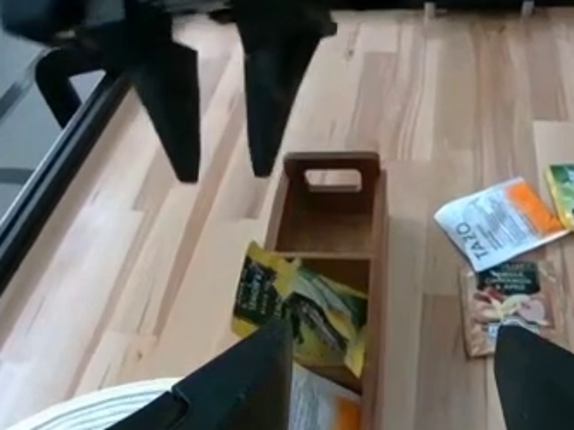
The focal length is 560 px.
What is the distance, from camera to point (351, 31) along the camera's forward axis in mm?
635

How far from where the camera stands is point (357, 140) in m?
0.51

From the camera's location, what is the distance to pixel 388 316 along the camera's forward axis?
0.37 meters

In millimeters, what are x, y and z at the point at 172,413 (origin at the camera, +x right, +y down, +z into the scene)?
(-14, 24, 68)

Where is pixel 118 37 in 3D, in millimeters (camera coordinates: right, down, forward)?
(-71, -76, 257)

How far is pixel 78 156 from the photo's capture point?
1.794ft

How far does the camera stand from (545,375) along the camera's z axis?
80 mm

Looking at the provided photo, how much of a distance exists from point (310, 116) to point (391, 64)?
0.364 feet

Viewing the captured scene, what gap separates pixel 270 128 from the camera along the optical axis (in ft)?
0.82

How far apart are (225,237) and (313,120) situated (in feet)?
0.51

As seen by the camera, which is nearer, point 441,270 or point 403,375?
point 403,375

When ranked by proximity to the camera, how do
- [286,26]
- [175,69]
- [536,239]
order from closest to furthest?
1. [286,26]
2. [175,69]
3. [536,239]

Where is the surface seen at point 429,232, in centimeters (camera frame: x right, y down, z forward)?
(10.9, 1.3, 41.8)

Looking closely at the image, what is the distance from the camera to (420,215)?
431 millimetres

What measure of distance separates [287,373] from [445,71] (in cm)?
51.6

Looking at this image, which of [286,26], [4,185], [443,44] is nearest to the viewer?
[286,26]

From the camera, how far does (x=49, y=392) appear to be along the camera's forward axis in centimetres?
38.2

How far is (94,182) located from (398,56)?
0.33 metres

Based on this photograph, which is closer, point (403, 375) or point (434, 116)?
point (403, 375)

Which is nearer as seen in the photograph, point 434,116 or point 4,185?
point 434,116

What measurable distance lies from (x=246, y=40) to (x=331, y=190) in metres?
0.20

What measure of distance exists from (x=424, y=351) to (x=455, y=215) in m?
0.12

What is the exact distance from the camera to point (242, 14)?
0.772ft
